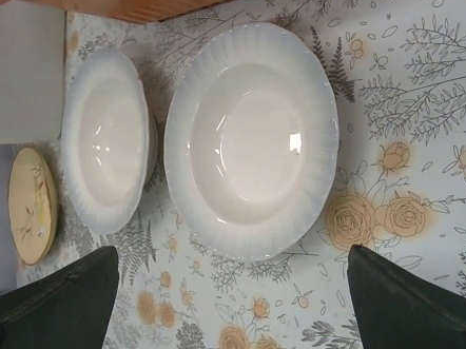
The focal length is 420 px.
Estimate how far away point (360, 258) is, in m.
0.133
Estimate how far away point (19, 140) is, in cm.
57.2
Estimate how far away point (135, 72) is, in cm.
41.2
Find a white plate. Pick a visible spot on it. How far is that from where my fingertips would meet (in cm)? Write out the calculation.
Where the fingertips would meet: at (232, 255), depth ~ 14.9 cm
White plate: at (251, 144), depth ~ 34.7 cm
Ahead = object depth - fingertip depth = 34.7 - 14.9 = 19.8 cm
Right of the fingertips ~ 1.4 cm
Down from the fingertips ~ -6.7 cm
Straight-line distance = sqrt(ahead**2 + right**2 + down**2) = sqrt(19.8**2 + 1.4**2 + (-6.7)**2) = 20.9 cm
